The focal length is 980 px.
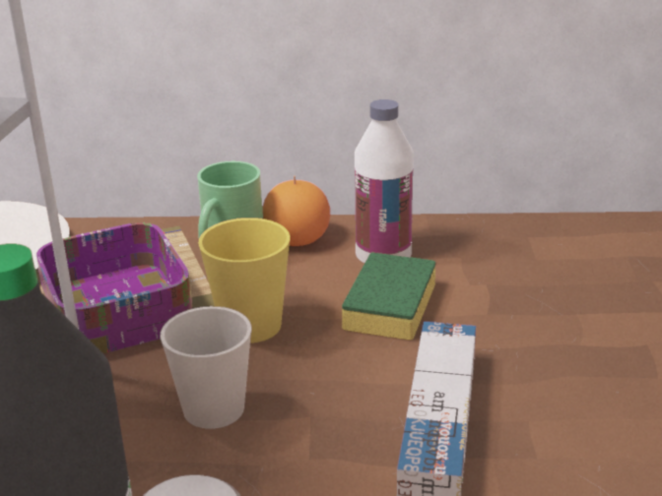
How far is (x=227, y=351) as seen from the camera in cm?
80.4

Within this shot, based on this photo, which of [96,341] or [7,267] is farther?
[96,341]

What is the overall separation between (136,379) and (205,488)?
0.683ft

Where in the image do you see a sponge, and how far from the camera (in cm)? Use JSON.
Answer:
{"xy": [389, 296], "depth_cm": 97.4}

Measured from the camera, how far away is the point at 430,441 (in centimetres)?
77.4

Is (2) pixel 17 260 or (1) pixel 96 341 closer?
(2) pixel 17 260

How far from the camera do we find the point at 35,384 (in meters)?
0.49

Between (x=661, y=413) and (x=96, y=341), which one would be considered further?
(x=96, y=341)

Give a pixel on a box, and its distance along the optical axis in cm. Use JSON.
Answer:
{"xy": [437, 412], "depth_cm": 80.4}

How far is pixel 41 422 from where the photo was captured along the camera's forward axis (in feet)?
1.61

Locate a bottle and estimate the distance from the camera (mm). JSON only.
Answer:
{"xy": [383, 185], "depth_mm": 1037}

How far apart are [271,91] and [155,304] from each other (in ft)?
1.89

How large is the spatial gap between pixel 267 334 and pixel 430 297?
0.597ft

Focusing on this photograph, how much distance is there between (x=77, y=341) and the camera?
1.682 feet

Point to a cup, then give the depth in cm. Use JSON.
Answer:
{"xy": [210, 375], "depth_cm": 81.1}

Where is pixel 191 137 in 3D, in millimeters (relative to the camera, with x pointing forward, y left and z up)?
(1483, 212, 168)

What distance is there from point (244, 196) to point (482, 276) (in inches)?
10.70

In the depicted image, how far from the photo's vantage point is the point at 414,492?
75.5cm

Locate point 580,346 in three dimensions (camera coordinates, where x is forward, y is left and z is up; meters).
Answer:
(0.944, -0.241, -0.095)

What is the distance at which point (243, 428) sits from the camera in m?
0.85

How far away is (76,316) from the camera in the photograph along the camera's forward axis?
35.39 inches
